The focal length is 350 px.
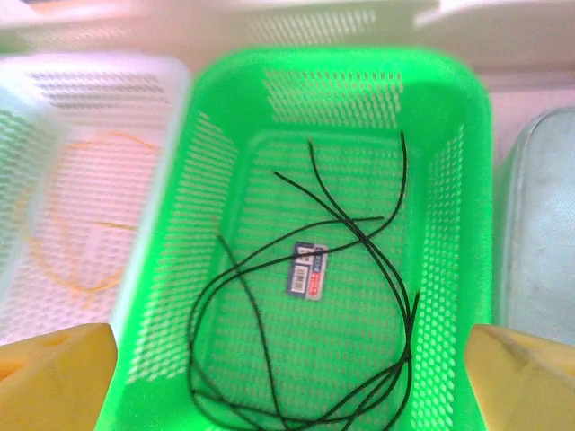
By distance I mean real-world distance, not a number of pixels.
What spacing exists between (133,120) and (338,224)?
0.912ft

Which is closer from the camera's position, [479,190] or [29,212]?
[479,190]

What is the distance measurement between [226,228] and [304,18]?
0.24 meters

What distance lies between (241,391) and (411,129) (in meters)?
0.30

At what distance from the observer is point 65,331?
0.282 ft

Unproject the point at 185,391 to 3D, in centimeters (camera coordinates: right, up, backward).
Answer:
(-9.3, -16.4, -32.6)

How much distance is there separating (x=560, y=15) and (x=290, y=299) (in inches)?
14.89

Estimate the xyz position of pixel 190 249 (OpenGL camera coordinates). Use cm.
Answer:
(-8.9, -3.2, -33.1)

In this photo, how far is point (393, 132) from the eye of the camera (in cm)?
37.2

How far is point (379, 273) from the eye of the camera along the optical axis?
1.106ft

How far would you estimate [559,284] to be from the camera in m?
0.23

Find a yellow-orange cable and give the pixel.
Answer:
(99,224)

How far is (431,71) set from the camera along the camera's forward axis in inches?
11.65

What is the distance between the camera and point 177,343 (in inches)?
12.63

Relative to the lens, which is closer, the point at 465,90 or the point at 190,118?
the point at 465,90

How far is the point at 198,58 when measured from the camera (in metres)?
0.43

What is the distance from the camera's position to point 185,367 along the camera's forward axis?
332 millimetres

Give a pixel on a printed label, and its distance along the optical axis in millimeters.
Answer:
(307, 268), 351 millimeters

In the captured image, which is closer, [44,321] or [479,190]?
[479,190]
